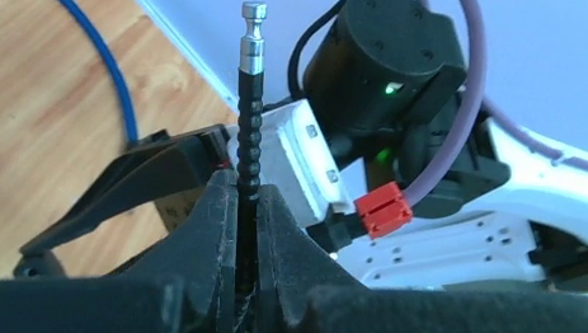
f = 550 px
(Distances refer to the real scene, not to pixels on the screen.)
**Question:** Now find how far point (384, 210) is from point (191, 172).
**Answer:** around 9 cm

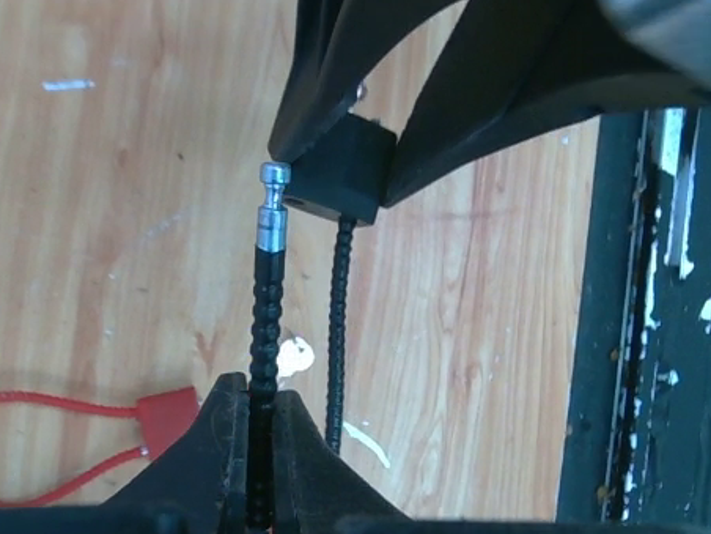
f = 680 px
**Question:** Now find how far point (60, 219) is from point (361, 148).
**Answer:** around 20 cm

